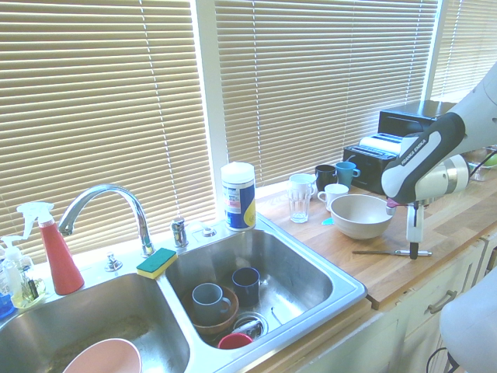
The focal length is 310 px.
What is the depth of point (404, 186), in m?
0.64
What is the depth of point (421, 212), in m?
0.74
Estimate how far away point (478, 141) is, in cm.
49.6
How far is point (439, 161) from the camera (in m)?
0.56
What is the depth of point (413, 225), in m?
0.74
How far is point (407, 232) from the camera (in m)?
0.75
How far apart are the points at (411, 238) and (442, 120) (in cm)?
34.0
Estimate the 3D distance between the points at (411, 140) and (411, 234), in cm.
22.8
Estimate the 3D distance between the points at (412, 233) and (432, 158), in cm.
26.4
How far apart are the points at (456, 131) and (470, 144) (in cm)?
3.4
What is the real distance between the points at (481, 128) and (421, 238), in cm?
34.5
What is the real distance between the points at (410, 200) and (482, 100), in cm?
25.2
